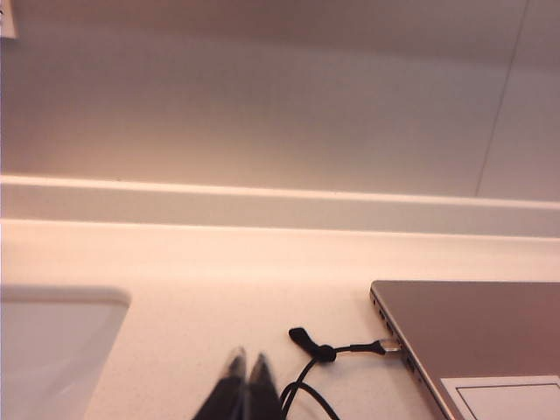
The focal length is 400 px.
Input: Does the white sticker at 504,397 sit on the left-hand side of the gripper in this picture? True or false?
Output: false
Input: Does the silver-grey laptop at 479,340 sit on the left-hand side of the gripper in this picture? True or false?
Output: false
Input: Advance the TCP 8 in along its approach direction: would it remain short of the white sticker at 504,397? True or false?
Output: false
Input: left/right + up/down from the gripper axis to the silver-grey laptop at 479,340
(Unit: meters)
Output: 0.161 to the right, then 0.167 down
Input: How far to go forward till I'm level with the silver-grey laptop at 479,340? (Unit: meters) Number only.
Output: 0.167
